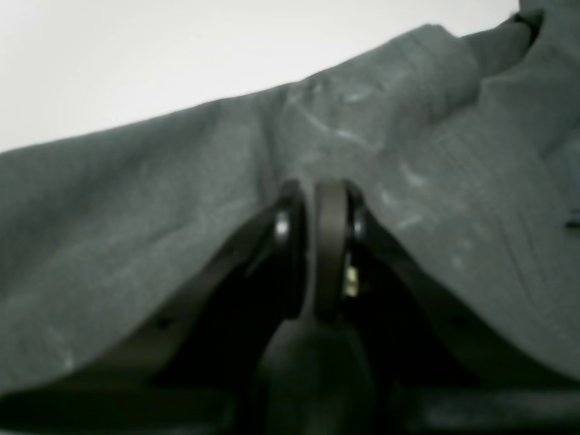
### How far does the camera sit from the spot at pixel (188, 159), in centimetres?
around 13.7 centimeters

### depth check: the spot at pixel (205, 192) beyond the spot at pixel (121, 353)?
yes

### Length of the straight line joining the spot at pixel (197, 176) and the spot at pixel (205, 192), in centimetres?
around 0.8 centimeters

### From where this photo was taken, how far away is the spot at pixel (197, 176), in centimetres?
around 13.5 centimeters

